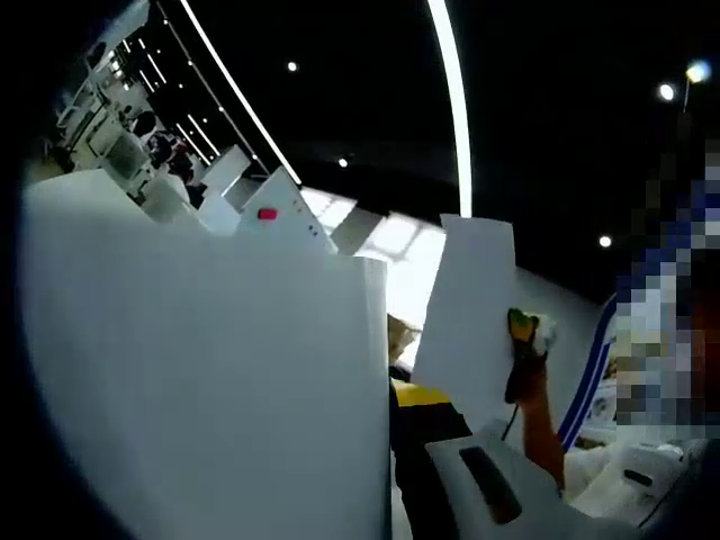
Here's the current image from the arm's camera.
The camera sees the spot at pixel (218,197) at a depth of 0.83 meters.
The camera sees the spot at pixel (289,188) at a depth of 1.17 meters.
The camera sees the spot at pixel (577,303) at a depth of 2.14 meters.
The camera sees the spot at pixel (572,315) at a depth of 2.10 meters.
